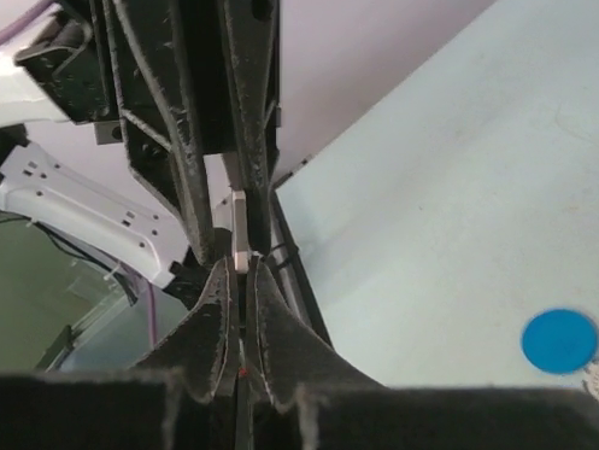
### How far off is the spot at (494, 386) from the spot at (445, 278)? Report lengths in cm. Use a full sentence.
The real-world distance between the spot at (445, 278) and the spot at (494, 386) is approximately 11.3 cm.

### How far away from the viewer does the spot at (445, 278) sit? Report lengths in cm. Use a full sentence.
From where the picture was taken, the spot at (445, 278) is about 50.2 cm away.

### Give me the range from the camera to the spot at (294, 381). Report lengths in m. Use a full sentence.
The z-distance from the camera to the spot at (294, 381) is 0.070 m.

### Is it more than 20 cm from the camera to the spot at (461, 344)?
Yes

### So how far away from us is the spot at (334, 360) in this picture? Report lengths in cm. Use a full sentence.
From where the picture was taken, the spot at (334, 360) is about 8.0 cm away.

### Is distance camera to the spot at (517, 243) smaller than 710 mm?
Yes

